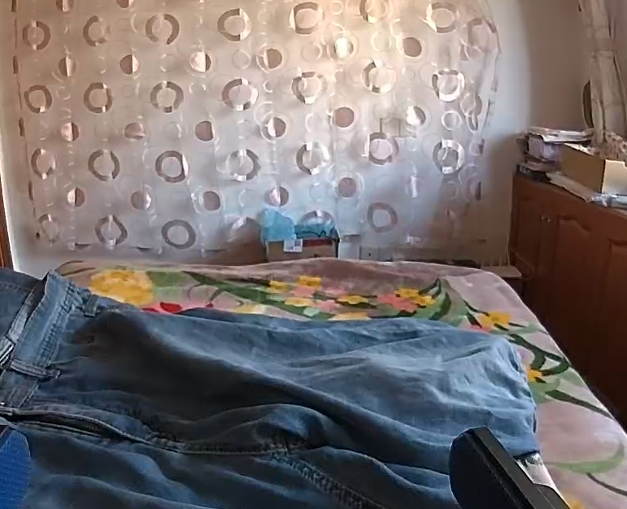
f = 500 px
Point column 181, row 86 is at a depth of 2.05 m.
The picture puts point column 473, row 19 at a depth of 2.06 m.
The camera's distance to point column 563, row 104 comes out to 2.12 m.
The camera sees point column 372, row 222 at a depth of 2.15 m.
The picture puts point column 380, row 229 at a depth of 2.16 m.
